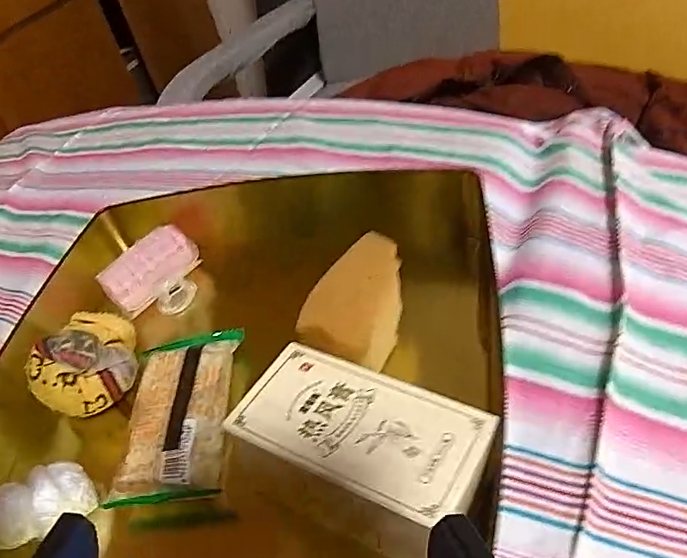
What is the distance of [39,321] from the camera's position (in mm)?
299

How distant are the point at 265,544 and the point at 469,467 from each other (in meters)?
0.104

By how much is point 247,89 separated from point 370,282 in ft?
4.512

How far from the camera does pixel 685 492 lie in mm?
199

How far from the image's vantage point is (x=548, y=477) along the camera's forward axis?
0.215m

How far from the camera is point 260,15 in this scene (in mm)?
1143

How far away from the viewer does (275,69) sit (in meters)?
1.195

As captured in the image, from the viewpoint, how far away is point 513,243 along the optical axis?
339 millimetres

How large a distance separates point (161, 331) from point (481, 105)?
0.494 meters

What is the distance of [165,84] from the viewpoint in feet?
4.186

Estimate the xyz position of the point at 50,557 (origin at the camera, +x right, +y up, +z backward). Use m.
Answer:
(-0.055, -0.051, -0.078)

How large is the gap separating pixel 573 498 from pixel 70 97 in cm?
120.5

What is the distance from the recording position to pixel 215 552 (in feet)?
0.698

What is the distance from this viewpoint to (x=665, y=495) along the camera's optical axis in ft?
0.656

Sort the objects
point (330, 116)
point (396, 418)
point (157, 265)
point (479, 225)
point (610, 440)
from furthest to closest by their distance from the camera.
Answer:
1. point (330, 116)
2. point (157, 265)
3. point (479, 225)
4. point (610, 440)
5. point (396, 418)

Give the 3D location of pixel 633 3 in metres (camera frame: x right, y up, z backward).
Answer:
(0.493, 0.477, -0.698)

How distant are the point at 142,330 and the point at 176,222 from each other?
8.7 centimetres

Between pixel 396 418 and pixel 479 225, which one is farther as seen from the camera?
pixel 479 225

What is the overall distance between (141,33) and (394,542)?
1328 mm

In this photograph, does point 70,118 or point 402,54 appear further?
point 402,54

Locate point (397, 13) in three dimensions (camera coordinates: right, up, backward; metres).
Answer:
(0.119, 0.515, -0.926)

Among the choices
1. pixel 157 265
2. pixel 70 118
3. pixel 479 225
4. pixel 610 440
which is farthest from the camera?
pixel 70 118

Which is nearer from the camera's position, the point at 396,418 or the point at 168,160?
the point at 396,418
